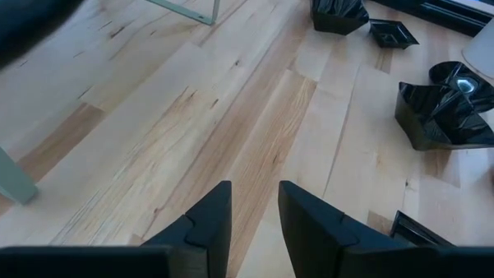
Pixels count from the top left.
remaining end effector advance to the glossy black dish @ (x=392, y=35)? about 362 mm
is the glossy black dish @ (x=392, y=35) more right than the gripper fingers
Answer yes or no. yes
